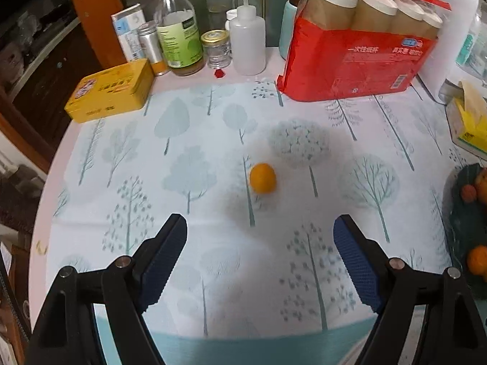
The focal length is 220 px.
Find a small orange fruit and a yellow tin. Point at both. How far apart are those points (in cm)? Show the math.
Small orange fruit: pixel (262, 178), depth ~ 25.2 cm
Yellow tin: pixel (111, 96), depth ~ 32.2 cm
Offset in the image plane ~ 29.9 cm
Depth offset = 32.2 - 25.2 = 7.0 cm
Total distance = sqrt(offset in the image plane**2 + depth offset**2) = sqrt(29.9**2 + 7.0**2) = 30.7 cm
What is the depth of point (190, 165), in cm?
29.3
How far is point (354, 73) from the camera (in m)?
0.297
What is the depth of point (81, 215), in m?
0.249
